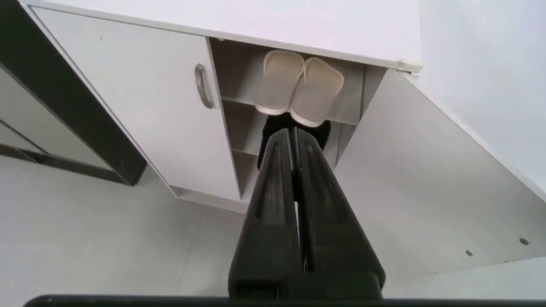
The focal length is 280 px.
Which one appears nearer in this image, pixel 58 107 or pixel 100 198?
pixel 58 107

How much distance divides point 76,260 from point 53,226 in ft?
0.62

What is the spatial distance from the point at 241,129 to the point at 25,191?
3.386 feet

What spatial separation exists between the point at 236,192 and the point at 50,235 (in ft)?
2.57

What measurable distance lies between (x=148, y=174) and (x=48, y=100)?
54.3 centimetres

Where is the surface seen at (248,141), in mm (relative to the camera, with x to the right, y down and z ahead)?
(-67, -30, 857)

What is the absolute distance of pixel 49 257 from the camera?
3.483 feet

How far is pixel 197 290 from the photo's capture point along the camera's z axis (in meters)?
0.99

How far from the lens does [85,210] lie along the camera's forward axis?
1143mm

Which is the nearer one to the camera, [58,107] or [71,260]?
[58,107]

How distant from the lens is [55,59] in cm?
70.7

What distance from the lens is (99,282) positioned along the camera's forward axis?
1.01m

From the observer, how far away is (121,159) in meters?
1.03

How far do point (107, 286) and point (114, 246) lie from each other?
0.14 m

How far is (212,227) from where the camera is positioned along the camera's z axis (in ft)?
3.59

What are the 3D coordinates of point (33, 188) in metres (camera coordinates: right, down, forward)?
(-1.017, 0.157, 1.198)

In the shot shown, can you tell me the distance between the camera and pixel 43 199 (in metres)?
1.17

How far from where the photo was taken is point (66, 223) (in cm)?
112.0

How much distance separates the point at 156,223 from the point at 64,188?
45.3 cm

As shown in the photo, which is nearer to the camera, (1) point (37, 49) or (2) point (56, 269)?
(1) point (37, 49)

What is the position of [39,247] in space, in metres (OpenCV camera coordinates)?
(-0.893, 0.373, 1.078)
